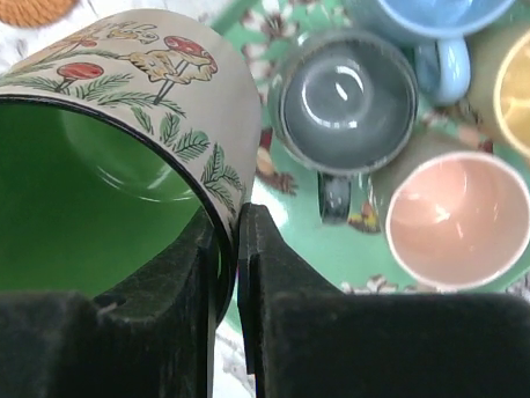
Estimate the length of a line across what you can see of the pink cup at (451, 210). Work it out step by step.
Real size ≈ 8.5 cm
Opposite edges: (398, 261), (503, 162)
Size in the image = √((503 - 398)² + (261 - 162)²) = 144 px
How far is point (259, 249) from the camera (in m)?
0.10
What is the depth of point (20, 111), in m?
0.17
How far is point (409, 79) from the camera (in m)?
0.26
